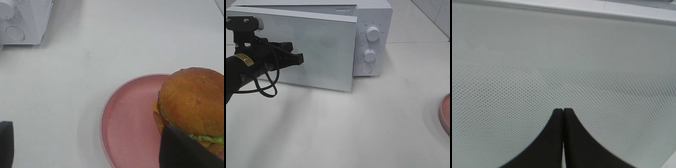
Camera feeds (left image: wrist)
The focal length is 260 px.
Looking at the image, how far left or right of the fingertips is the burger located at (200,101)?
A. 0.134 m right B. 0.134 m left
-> A
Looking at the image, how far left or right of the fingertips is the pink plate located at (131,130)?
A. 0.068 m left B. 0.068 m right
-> B
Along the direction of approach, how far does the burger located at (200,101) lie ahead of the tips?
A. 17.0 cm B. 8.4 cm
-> A
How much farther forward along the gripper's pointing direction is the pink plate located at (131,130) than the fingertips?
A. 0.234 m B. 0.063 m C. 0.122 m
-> A
